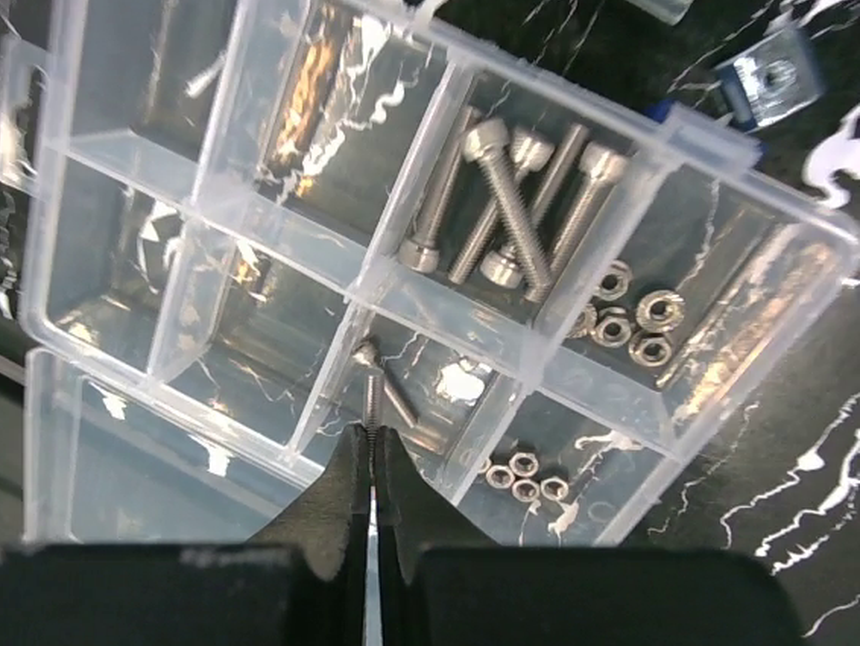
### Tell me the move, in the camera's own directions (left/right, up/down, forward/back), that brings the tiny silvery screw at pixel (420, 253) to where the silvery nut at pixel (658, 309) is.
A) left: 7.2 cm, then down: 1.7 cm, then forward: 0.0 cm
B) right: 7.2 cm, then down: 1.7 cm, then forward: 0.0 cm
B) right: 7.2 cm, then down: 1.7 cm, then forward: 0.0 cm

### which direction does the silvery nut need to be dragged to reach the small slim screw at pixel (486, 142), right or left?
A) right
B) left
B) left

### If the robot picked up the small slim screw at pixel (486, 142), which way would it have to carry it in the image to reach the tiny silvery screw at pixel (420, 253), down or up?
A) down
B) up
A) down

